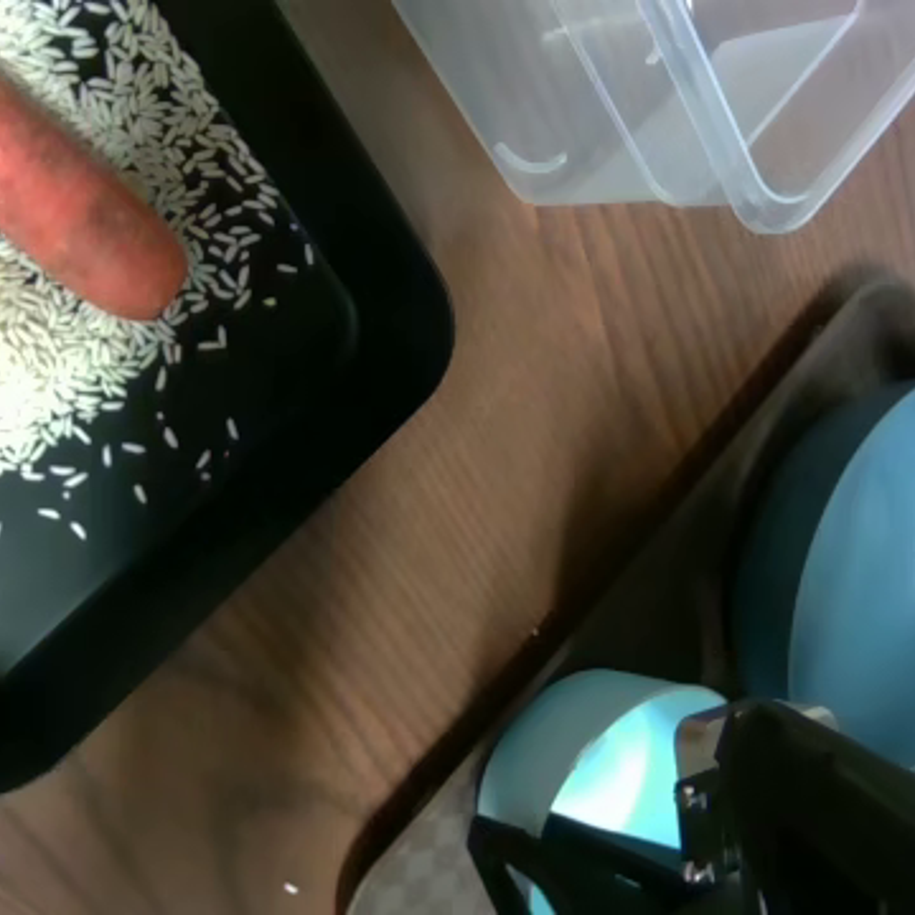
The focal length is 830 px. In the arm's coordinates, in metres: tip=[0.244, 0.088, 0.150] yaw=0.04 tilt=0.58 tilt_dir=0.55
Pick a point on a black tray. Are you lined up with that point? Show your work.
Black tray: at (21, 674)
Where the gripper would land: (54, 485)
Error right in the picture ≈ -0.012 m
Error up in the picture ≈ -0.054 m
Picture right, in the arm's axes = (cos(yaw), sin(yaw)) = (cos(0.04), sin(0.04)) = (0.999, 0.040)
Picture up, in the arm's axes = (-sin(yaw), cos(yaw)) = (-0.040, 0.999)
Move = error right * picture right + error up * picture up = -0.012 * (0.999, 0.040) + (-0.054) * (-0.040, 0.999) = (-0.010, -0.054) m
Target = tip + move = (0.244, 0.088) + (-0.010, -0.054) = (0.234, 0.034) m
Distance to move = sqrt((-0.010)^2 + (-0.054)^2) = 0.055 m
Lined up (within 0.02 m)? 0.055 >= 0.02, so no
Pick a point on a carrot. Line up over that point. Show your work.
Carrot: at (52, 194)
Where the gripper would land: (54, 485)
Error right in the picture ≈ -0.003 m
Error up in the picture ≈ 0.074 m
Picture right, in the arm's axes = (cos(yaw), sin(yaw)) = (cos(0.04), sin(0.04)) = (0.999, 0.040)
Picture up, in the arm's axes = (-sin(yaw), cos(yaw)) = (-0.040, 0.999)
Move = error right * picture right + error up * picture up = -0.003 * (0.999, 0.040) + 0.074 * (-0.040, 0.999) = (-0.006, 0.074) m
Target = tip + move = (0.244, 0.088) + (-0.006, 0.074) = (0.238, 0.162) m
Distance to move = sqrt((-0.006)^2 + 0.074^2) = 0.074 m
Lined up already (within 0.02 m)? 0.074 >= 0.02, so no
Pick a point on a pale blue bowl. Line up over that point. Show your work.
Pale blue bowl: at (880, 573)
Where the gripper would land: (54, 485)
Error right in the picture ≈ 0.415 m
Error up in the picture ≈ -0.086 m
Picture right, in the arm's axes = (cos(yaw), sin(yaw)) = (cos(0.04), sin(0.04)) = (0.999, 0.040)
Picture up, in the arm's axes = (-sin(yaw), cos(yaw)) = (-0.040, 0.999)
Move = error right * picture right + error up * picture up = 0.415 * (0.999, 0.040) + (-0.086) * (-0.040, 0.999) = (0.418, -0.069) m
Target = tip + move = (0.244, 0.088) + (0.418, -0.069) = (0.662, 0.019) m
Distance to move = sqrt(0.418^2 + (-0.069)^2) = 0.424 m
Lined up already (within 0.02 m)? 0.424 >= 0.02, so no
